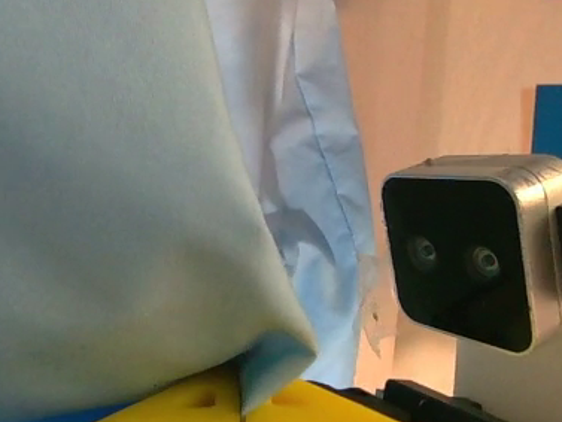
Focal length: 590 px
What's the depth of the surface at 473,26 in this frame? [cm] 75.0 cm
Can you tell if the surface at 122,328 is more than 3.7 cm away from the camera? Yes
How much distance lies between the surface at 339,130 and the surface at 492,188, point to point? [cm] 22.8 cm
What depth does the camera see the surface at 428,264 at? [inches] 6.0 in
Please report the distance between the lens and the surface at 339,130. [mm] 352 mm
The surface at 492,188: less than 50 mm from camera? No
